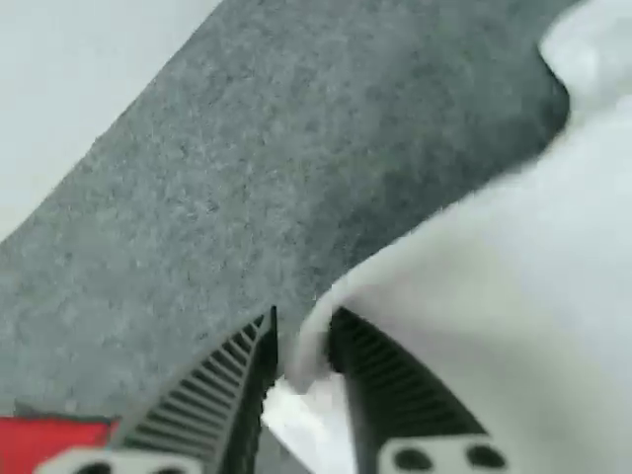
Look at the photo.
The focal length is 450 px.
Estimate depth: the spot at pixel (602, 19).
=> 6 inches
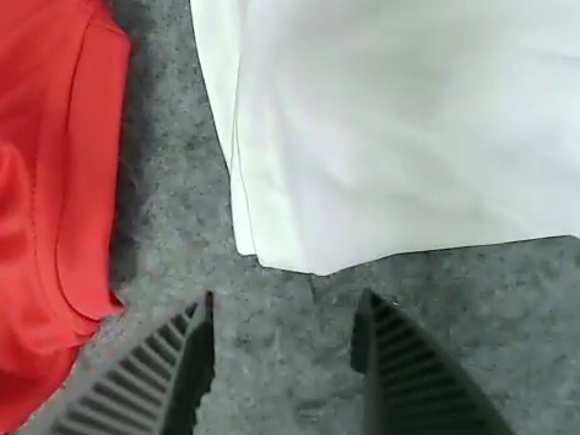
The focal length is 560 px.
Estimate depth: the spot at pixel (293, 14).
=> 7 inches
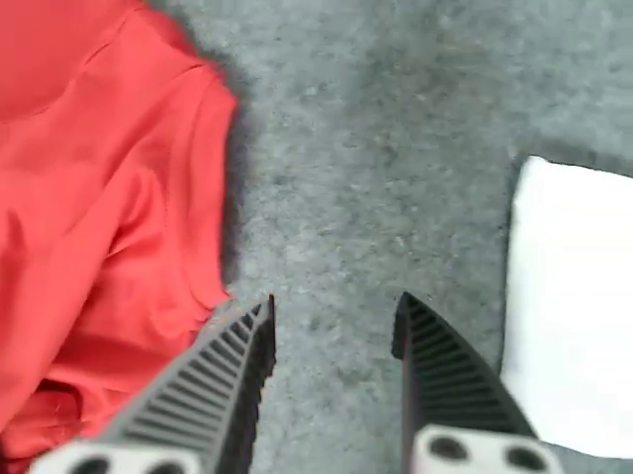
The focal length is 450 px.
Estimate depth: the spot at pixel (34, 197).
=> 7 inches
